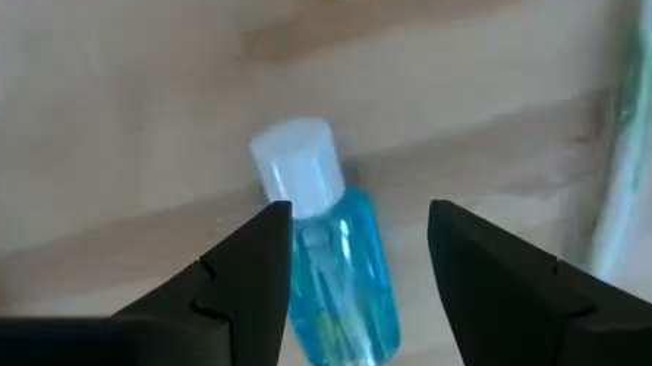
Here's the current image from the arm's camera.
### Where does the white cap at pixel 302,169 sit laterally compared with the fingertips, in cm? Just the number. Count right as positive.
-1.3

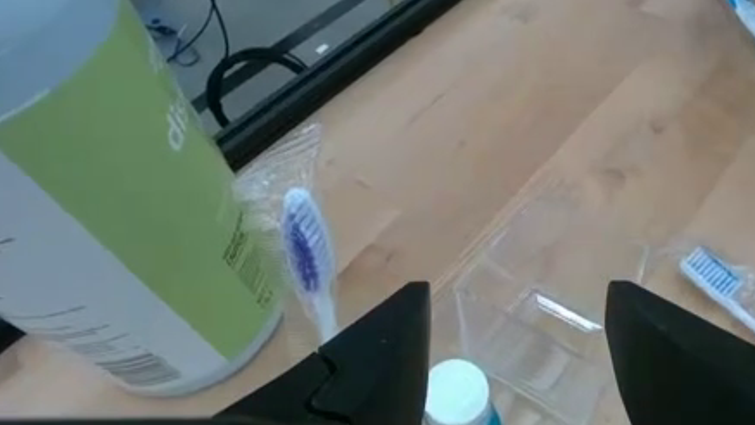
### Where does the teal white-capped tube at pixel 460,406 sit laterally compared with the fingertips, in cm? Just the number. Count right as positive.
-1.1

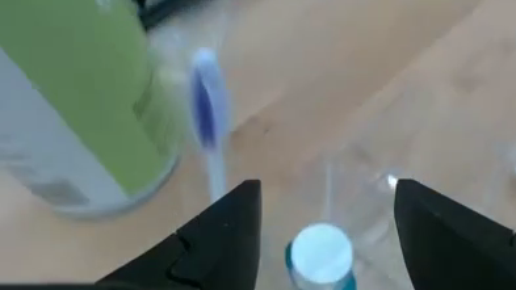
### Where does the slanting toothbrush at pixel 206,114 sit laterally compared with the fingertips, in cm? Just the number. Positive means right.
-3.5

